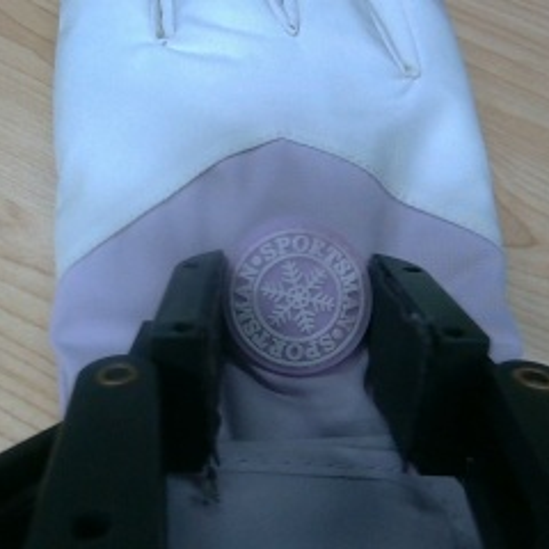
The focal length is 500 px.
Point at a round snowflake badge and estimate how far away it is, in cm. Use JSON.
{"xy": [298, 296], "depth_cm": 9.5}
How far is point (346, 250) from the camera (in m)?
0.10
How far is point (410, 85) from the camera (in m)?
0.11
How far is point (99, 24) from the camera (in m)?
0.11
